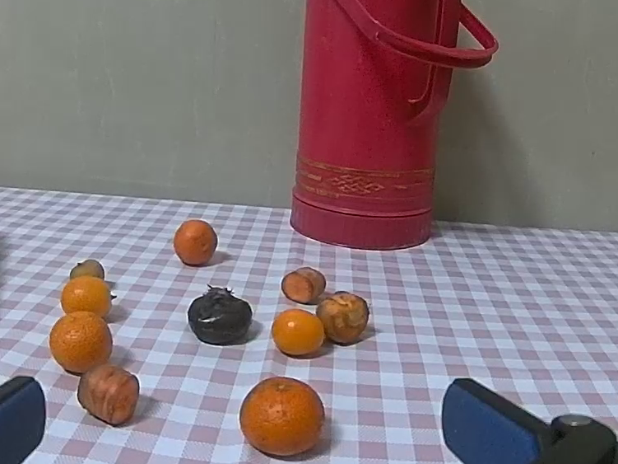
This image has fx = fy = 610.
Considering only the image's vertical axis, the way the brownish fruit seen at 107,390 lies from the red flask seen at 386,10 is down.
the red flask seen at 386,10 is the destination; in depth from the camera, the brownish fruit seen at 107,390 goes farther
Moving the brownish fruit seen at 107,390 over to the red flask seen at 386,10 requires a horizontal shift in the frame to the right.
To place the dark round fruit seen at 217,316 at the brownish fruit seen at 107,390, the robot would have to move it horizontally to the left in the image.
